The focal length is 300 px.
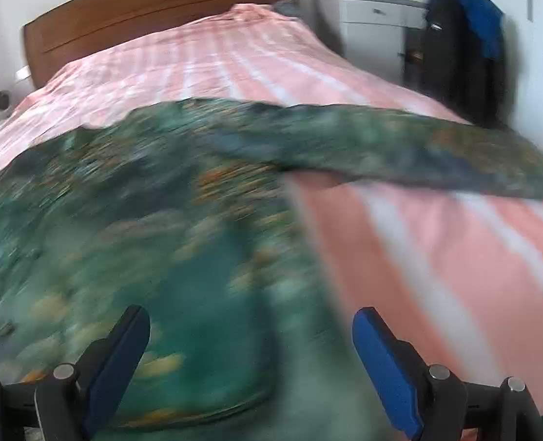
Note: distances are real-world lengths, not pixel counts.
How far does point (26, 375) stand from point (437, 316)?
29.5 cm

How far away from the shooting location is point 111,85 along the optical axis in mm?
1032

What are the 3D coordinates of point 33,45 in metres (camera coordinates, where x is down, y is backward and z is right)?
(-1.268, -1.330, -1.634)

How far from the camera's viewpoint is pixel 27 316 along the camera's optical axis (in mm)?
173

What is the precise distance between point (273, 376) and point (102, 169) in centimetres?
33.6

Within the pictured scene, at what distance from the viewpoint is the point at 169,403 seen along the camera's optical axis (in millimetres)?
135

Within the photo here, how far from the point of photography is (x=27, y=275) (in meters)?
0.21

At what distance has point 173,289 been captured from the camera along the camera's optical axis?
19.0cm

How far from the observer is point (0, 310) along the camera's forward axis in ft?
0.59

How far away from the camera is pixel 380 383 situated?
8.1 cm

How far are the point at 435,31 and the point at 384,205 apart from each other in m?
1.67

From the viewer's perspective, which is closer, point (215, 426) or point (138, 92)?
point (215, 426)

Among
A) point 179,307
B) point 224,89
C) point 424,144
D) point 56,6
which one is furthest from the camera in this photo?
point 56,6

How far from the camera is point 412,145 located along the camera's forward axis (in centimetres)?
32.0

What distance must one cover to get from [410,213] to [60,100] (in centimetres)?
141.4

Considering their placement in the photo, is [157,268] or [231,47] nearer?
[157,268]

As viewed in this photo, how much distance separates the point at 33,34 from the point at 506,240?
8.296 feet

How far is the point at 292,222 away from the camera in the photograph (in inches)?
8.85

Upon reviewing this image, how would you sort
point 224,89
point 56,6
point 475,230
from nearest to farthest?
point 475,230, point 224,89, point 56,6

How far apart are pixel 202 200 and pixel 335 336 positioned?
167 mm

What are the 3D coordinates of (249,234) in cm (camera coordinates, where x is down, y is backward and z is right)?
(1.0, -21.9, -1.6)

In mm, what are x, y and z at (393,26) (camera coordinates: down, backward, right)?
(-1230, -1498, 798)

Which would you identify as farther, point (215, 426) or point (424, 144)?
point (424, 144)
